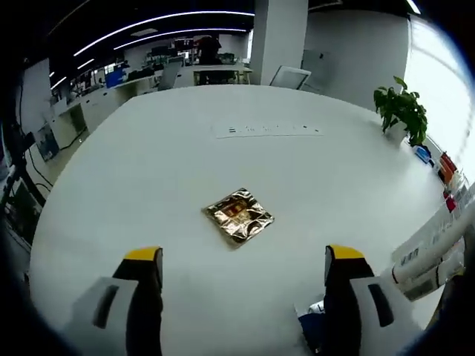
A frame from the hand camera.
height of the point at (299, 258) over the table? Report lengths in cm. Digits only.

0

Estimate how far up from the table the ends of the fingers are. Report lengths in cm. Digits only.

4

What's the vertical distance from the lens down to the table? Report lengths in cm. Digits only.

16

